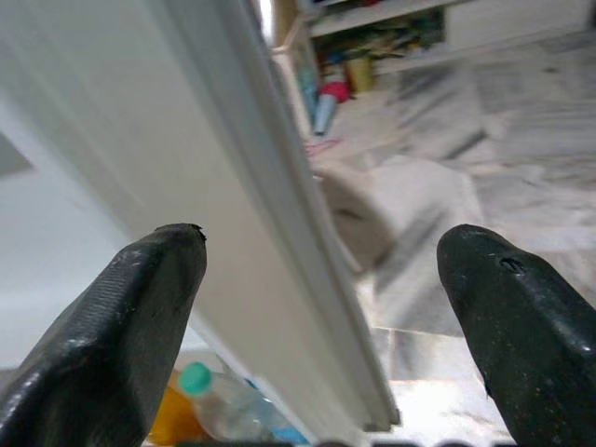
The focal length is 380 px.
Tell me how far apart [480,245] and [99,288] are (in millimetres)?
78

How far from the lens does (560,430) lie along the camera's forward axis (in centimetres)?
6.1

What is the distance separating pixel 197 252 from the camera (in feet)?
0.322

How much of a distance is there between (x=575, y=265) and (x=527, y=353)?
0.996 meters

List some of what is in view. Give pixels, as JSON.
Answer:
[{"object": "teal cap", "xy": [195, 378]}]

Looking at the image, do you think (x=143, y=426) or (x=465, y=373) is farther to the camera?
(x=465, y=373)

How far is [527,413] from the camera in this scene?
0.219ft

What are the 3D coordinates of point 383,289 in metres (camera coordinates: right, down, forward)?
(0.209, 0.169, 0.963)

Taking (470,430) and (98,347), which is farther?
(470,430)

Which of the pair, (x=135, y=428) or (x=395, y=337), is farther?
(x=395, y=337)

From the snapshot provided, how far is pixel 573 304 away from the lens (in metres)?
0.062

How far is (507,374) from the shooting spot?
7.1 centimetres

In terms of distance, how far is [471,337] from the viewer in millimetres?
87

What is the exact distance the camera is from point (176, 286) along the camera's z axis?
0.270 ft

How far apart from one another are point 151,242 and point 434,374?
84.5cm

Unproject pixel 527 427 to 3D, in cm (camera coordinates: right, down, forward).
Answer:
(4.0, 3.7, 6.7)

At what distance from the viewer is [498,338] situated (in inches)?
2.89

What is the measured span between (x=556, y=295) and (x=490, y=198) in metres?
1.113
